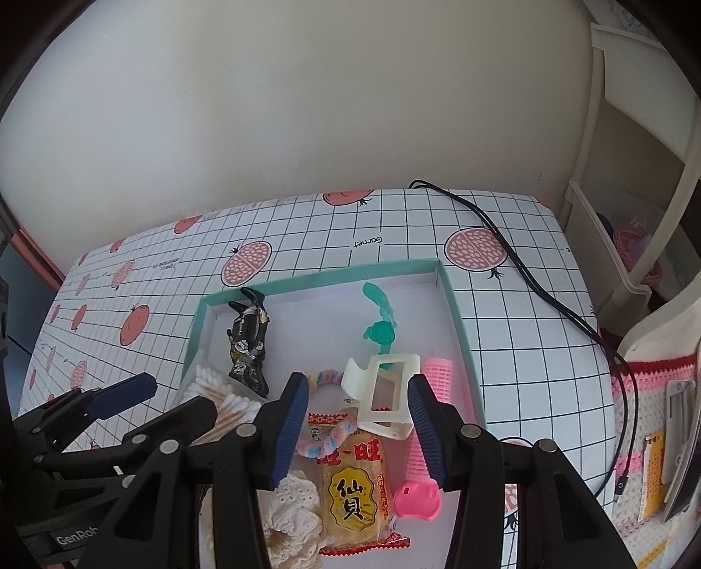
Identify the one closer to the camera: point 291,405 or the teal-rimmed shallow tray at 452,308.
Point 291,405.

which of point 288,223 and point 323,416 does the camera see from farther away
Point 288,223.

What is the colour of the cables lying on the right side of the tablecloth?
Black

Quick one: depth of point 421,274?
Roughly 8.9 inches.

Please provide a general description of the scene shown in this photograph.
A shallow tray with a teal rim rests on a white tablecloth with a black grid and red fruit motifs, set against a plain pale wall. The tray holds assorted small items, including cotton swabs, a packaged snack, a pink roller-like object and a dark figurine. Black gripper arms are visible in the foreground, and black cables and a white rack are on the right.

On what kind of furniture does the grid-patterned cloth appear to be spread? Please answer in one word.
Table

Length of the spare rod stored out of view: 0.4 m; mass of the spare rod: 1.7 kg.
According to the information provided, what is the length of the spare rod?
0.4 m

What is the distance between point 267,510 and the teal-rimmed shallow tray at 452,308, measured point to point?
Roughly 7.4 inches.

